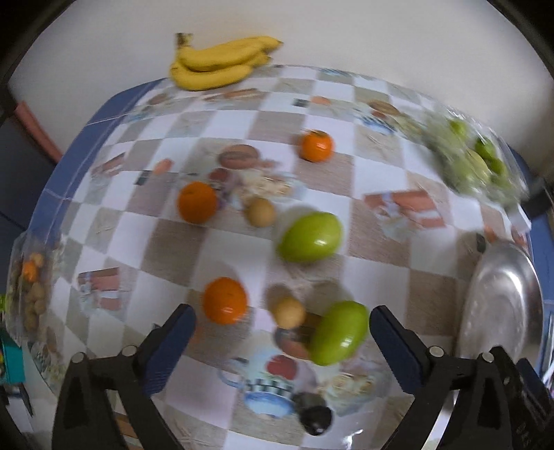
Not the pixel distance, the real one: how far is point (209, 222) from point (411, 135)? [cm]
29.3cm
Which one is closer to the lens, point (218, 123) or point (212, 195), in this image?
point (212, 195)
distance point (212, 195) and point (382, 327)
[cm]
17.0cm
Find the depth of point (208, 419). [cm]
13.4cm
Estimate the real-world distance between point (224, 282) and point (208, 419). [cm]
13.2cm
Please report the distance between the lens and point (209, 222). [cm]
20.1cm
Estimate the camera's range to point (382, 327). [cm]
9.0cm
